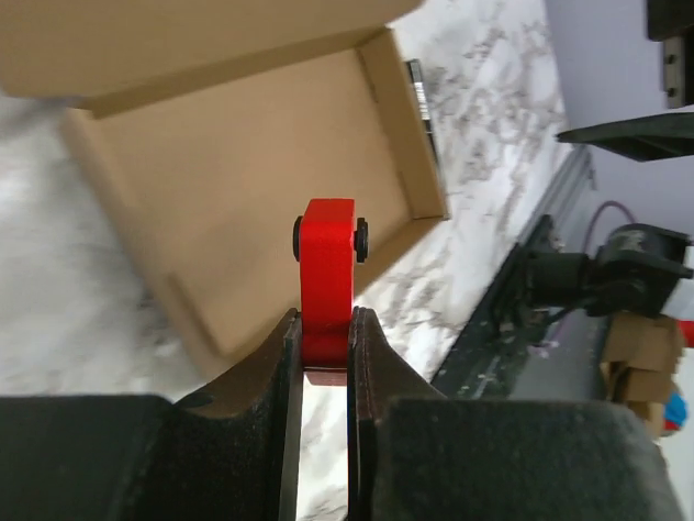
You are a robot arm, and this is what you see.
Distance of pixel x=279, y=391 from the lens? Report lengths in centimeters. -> ~8.2 centimeters
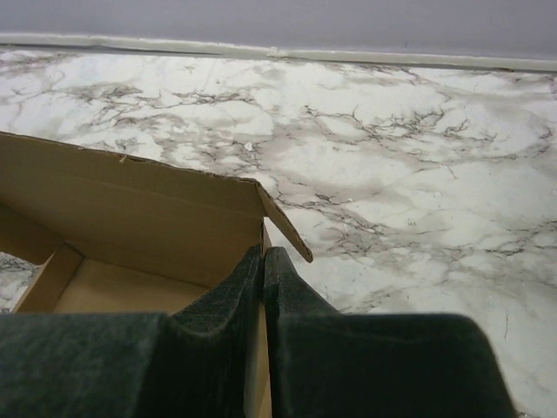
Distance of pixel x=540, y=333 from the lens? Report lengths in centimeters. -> ~24.6 centimeters
